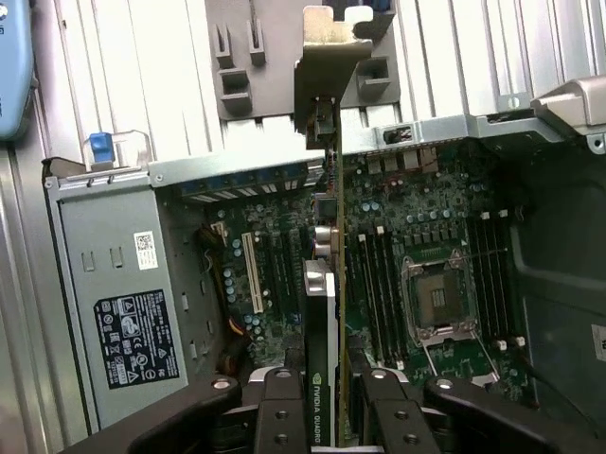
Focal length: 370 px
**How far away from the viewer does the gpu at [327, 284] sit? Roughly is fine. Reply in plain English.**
From the viewpoint of this photo, the gpu at [327, 284] is 13 centimetres away.

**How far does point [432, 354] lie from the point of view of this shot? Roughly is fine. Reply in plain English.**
From the lens, point [432, 354] is about 42 centimetres away.

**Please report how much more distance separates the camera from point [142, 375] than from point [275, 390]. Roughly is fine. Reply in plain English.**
Seen from the camera, point [142, 375] lies further off than point [275, 390] by about 16 centimetres.

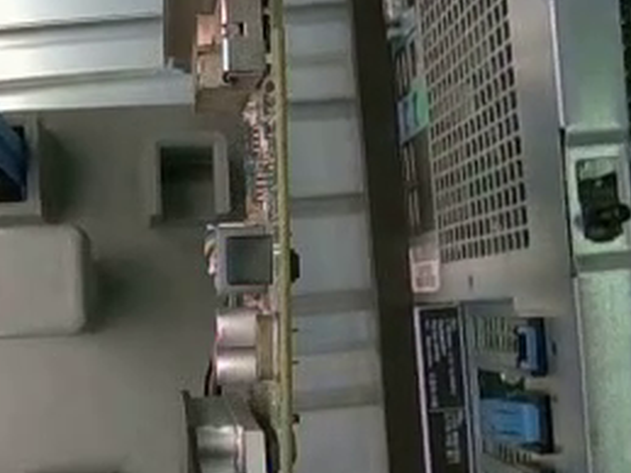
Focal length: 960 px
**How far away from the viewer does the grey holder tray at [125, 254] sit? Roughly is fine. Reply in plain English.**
From the viewpoint of this photo, the grey holder tray at [125, 254] is 39 centimetres away.

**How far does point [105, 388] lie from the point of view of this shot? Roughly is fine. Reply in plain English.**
From the lens, point [105, 388] is about 38 centimetres away.

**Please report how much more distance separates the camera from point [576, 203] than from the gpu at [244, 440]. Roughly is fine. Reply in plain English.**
Seen from the camera, point [576, 203] lies further off than the gpu at [244, 440] by about 10 centimetres.

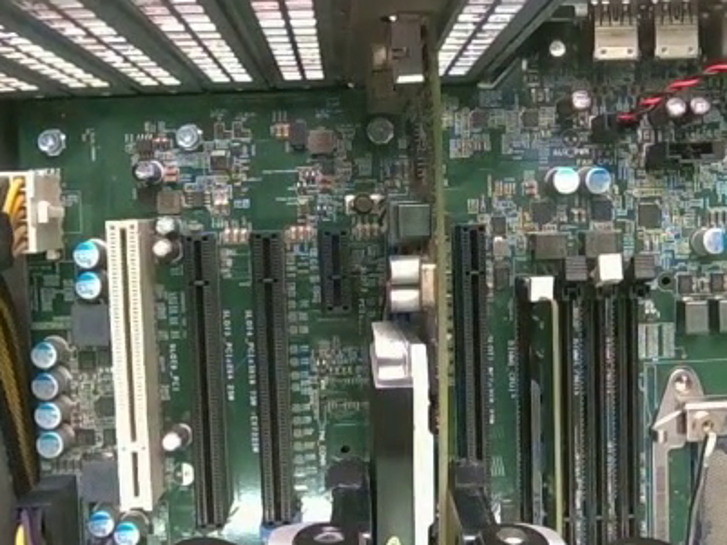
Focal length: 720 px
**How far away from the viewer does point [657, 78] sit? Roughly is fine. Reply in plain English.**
From the viewpoint of this photo, point [657, 78] is 22 centimetres away.

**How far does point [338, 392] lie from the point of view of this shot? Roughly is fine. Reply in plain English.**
From the lens, point [338, 392] is about 22 centimetres away.

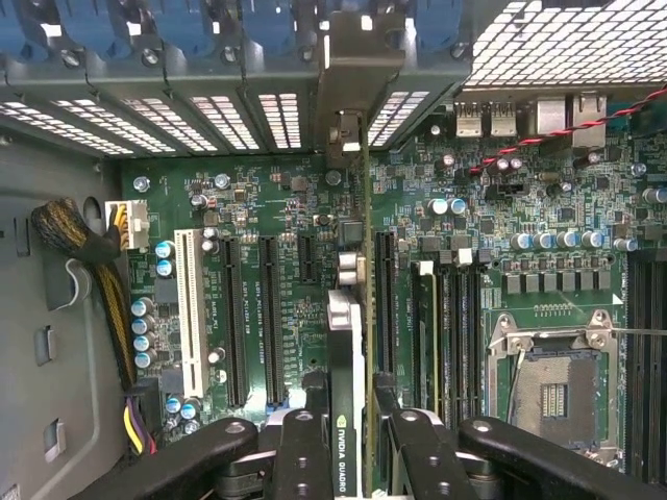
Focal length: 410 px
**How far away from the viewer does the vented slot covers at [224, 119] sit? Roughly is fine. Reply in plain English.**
From the viewpoint of this photo, the vented slot covers at [224, 119] is 15 centimetres away.

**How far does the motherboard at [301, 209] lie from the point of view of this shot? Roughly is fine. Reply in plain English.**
From the lens, the motherboard at [301, 209] is about 22 centimetres away.

